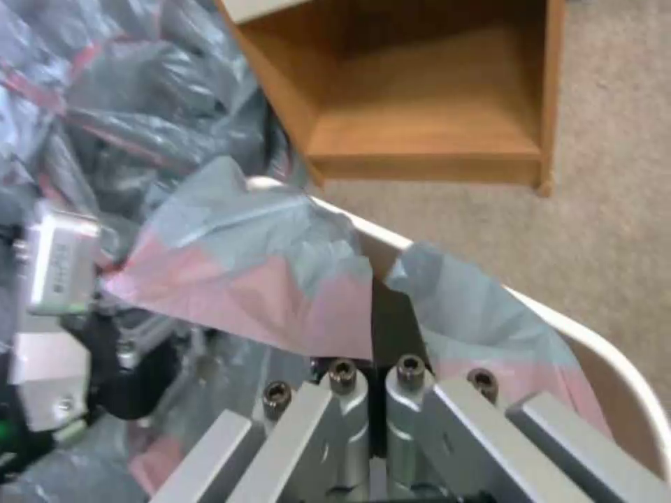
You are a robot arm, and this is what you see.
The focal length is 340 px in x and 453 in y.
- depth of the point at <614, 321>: 0.393m
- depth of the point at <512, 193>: 0.506m
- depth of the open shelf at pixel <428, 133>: 0.531m
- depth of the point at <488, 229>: 0.502m
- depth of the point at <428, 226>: 0.549m
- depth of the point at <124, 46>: 0.548m
